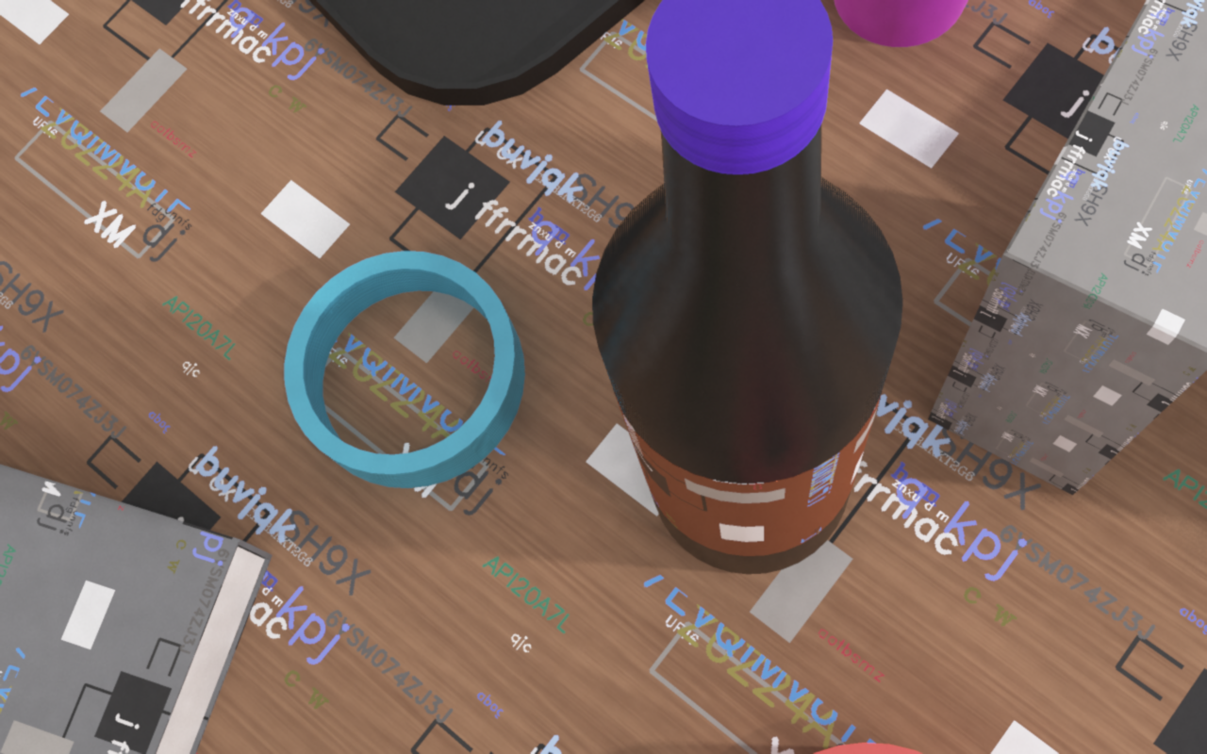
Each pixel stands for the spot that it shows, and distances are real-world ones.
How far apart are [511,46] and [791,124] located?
1.223 ft

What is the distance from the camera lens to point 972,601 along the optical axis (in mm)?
468

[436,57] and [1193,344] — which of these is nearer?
[1193,344]

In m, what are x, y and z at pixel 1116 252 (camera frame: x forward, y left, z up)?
(0.335, -0.134, 0.033)

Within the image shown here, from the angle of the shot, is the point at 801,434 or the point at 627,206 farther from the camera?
the point at 627,206

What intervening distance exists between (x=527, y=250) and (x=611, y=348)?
0.229 metres

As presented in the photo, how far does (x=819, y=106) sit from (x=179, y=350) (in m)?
0.389

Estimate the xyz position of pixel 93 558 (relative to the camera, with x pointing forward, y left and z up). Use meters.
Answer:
(0.476, 0.189, -0.067)

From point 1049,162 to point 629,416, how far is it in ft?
0.881

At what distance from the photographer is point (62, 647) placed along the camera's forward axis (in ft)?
1.530

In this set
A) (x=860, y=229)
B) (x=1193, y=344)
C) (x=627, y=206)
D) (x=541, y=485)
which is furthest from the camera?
(x=627, y=206)

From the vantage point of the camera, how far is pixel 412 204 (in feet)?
1.783

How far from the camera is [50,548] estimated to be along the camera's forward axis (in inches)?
18.85

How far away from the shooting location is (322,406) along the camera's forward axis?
1.690ft

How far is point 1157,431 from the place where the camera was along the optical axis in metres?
0.479

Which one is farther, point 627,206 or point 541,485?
point 627,206

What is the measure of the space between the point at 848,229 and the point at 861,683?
23.6 centimetres

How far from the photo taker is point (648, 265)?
280 millimetres

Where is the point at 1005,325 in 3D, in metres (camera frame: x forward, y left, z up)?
(0.377, -0.118, 0.015)

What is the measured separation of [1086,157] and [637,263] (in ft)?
0.455

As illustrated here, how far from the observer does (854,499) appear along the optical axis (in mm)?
484

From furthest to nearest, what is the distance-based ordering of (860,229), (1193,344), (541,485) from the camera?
(541,485), (1193,344), (860,229)

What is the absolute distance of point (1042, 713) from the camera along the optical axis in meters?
0.453
